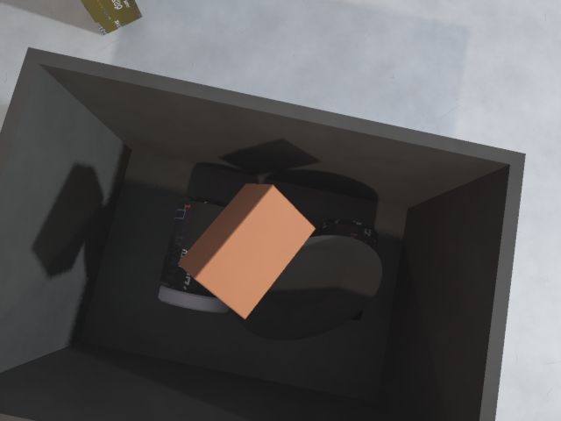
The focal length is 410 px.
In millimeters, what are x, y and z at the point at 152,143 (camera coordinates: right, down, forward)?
(-144, -76, 458)

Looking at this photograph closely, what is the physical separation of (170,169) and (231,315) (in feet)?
0.644

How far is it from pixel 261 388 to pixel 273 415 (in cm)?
7.9

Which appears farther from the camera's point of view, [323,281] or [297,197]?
[297,197]

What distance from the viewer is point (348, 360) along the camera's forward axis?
0.487 meters

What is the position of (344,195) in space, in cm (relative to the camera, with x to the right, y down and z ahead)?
(8.2, -2.0, 51.6)

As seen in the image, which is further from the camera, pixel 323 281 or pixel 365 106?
pixel 365 106

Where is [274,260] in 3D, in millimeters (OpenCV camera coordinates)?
(-4, 37, 300)

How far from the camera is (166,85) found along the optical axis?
301 millimetres

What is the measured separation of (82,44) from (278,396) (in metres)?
0.500

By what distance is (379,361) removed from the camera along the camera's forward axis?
48.9cm

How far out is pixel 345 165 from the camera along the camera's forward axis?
0.390m

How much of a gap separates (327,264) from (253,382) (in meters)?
0.173

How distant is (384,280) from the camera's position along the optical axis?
0.503 metres

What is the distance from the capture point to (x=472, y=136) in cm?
54.0

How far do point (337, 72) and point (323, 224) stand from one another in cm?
21.8

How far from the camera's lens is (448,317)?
34.9 cm

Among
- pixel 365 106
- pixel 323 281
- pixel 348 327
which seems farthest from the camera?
pixel 365 106

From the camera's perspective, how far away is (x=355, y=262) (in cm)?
39.1

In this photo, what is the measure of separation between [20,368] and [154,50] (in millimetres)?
400

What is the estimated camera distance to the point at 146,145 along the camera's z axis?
0.472m

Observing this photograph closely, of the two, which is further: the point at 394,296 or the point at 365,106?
the point at 365,106

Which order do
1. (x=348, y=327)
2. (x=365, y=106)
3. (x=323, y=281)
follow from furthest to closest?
(x=365, y=106), (x=348, y=327), (x=323, y=281)
